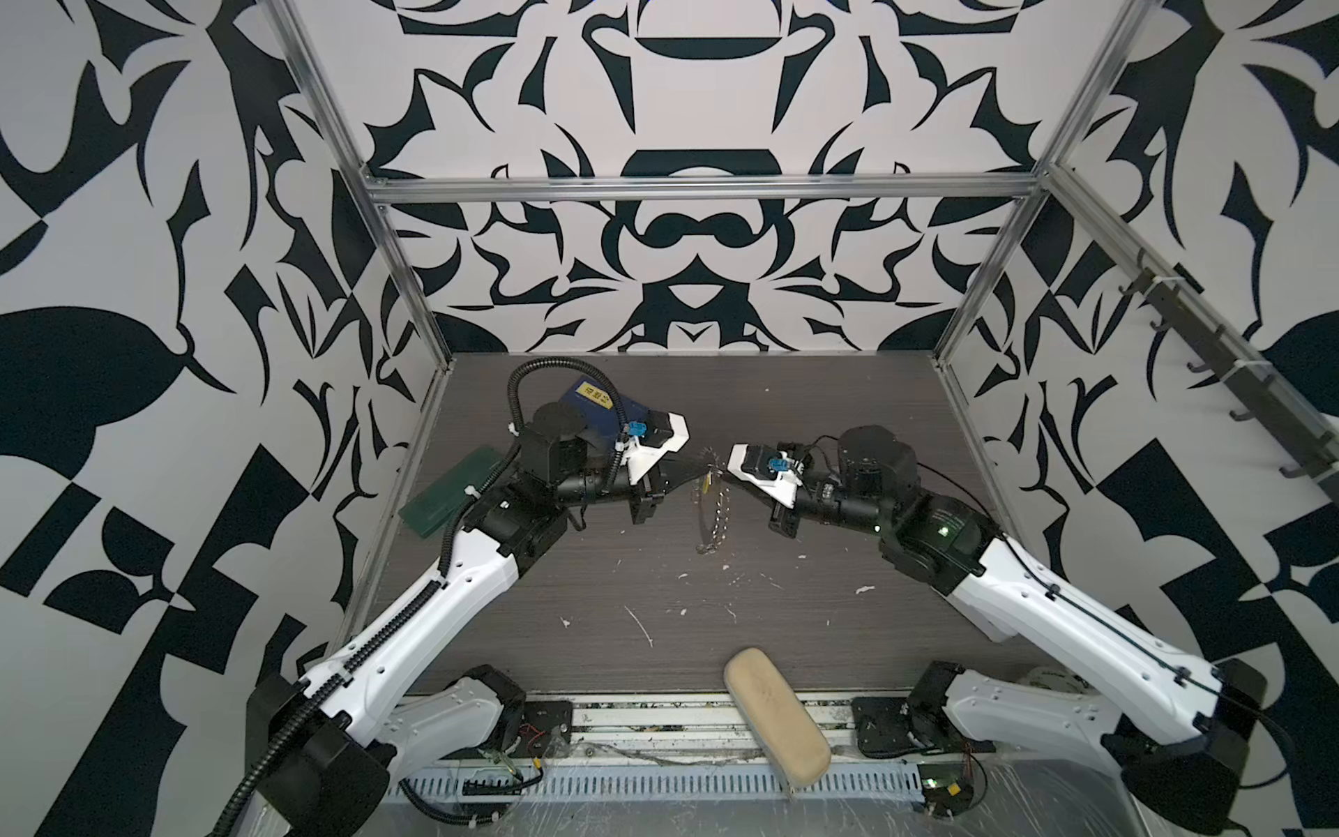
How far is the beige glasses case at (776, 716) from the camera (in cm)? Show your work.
Edges: (753, 730), (800, 701)
Real size ≈ 7.6 cm
Apparent size = √((800 − 753)² + (730 − 701)²) = 55 px
Focal length ≈ 530 px
Depth = focal length × real size / apparent size = 530 × 7.6 / 55 = 73.2 cm
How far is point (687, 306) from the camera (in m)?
1.179
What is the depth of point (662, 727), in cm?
76.3
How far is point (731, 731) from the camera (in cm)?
76.1
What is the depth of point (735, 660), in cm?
78.6
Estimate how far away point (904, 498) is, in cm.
51.6
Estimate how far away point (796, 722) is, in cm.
73.1
